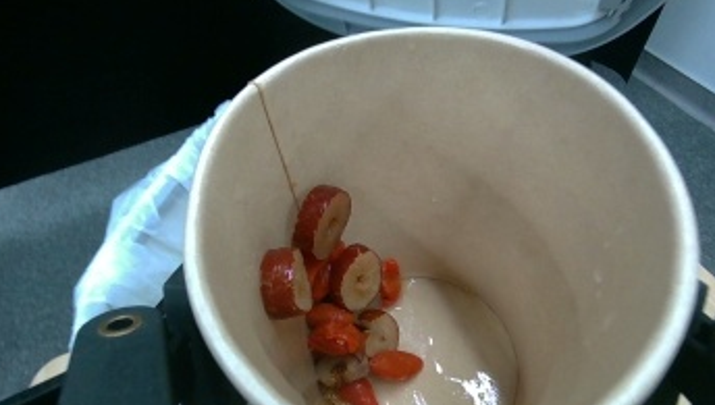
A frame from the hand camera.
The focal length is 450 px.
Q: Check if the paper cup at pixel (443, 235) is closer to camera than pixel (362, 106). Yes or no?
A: No
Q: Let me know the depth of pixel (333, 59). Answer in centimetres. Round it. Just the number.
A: 10
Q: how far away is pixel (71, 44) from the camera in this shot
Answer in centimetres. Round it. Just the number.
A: 108
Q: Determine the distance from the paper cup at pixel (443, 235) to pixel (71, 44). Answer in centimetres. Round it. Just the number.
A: 122
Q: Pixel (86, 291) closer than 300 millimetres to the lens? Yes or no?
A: Yes
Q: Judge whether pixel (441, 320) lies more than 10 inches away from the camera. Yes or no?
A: No
